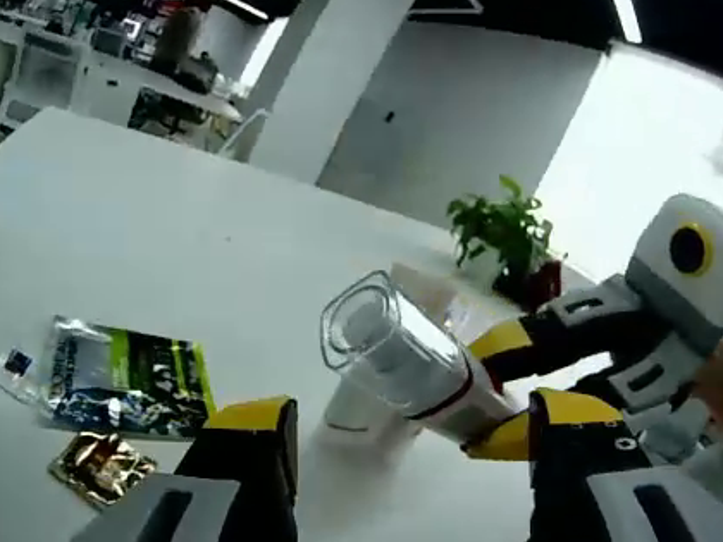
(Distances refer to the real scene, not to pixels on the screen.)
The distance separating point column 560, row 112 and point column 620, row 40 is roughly 0.85 metres.
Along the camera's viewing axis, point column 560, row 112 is 2.26 metres out.
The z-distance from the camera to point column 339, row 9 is 2.38 metres.
